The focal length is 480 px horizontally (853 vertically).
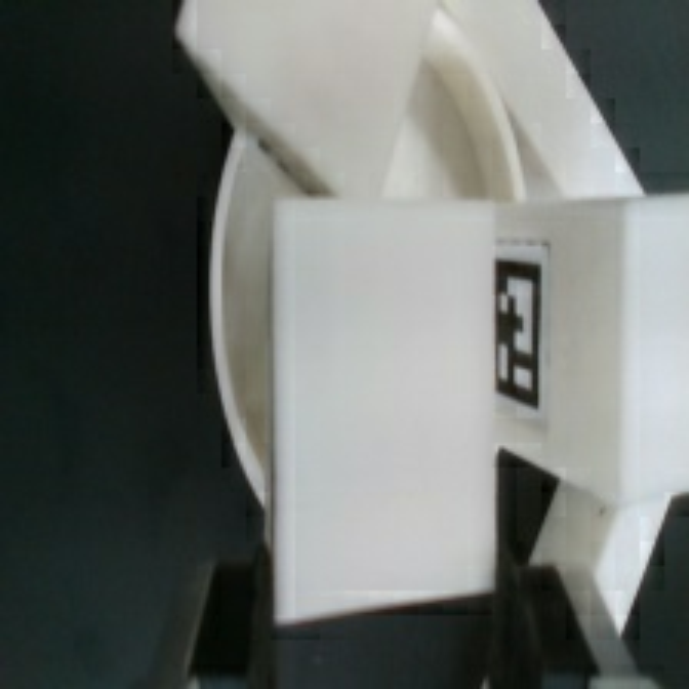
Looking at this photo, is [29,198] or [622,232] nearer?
[622,232]

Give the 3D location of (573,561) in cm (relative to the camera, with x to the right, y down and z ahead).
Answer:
(8.9, 5.0, 19.4)

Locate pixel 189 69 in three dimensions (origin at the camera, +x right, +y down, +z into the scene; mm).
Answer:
(-52, -49, 159)

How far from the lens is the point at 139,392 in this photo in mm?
163

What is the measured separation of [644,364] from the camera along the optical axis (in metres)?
0.10

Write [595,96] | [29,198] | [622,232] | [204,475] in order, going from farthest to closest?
[595,96]
[204,475]
[29,198]
[622,232]

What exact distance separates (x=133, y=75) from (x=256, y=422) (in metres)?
0.07

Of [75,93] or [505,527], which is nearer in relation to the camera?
[75,93]

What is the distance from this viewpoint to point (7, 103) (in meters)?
0.14

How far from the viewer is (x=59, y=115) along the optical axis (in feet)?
0.49

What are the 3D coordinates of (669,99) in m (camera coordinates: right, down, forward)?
(0.139, -0.058, 0.211)

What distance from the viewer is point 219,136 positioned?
0.534ft

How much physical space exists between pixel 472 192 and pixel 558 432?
0.254 ft

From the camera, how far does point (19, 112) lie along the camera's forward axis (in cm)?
14.6

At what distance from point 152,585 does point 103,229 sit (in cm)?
7.0

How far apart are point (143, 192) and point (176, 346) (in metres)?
0.03

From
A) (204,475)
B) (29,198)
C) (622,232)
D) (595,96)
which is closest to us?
(622,232)

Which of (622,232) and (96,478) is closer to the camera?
(622,232)

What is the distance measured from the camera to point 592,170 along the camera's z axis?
0.17 m

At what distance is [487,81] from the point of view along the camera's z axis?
0.16 meters

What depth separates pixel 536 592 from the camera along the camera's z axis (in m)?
0.10

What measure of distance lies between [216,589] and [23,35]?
0.372 feet

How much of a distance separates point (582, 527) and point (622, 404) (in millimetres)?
106
